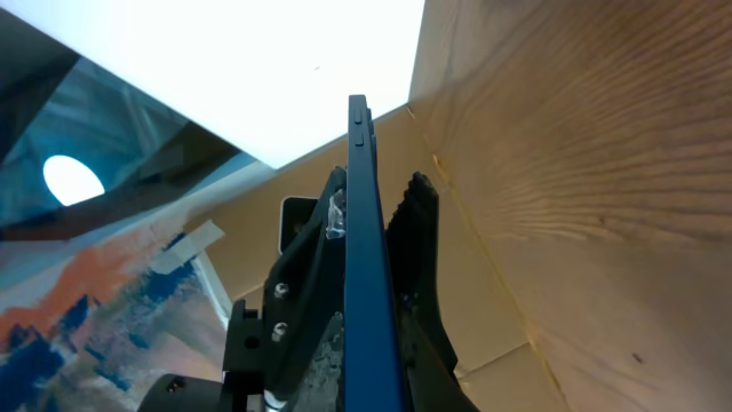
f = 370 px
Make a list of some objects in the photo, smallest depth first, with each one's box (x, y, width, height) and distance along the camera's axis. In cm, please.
1. white panel: [0, 0, 423, 168], 52.0 cm
2. colorful abstract painting: [0, 228, 225, 184], 85.4 cm

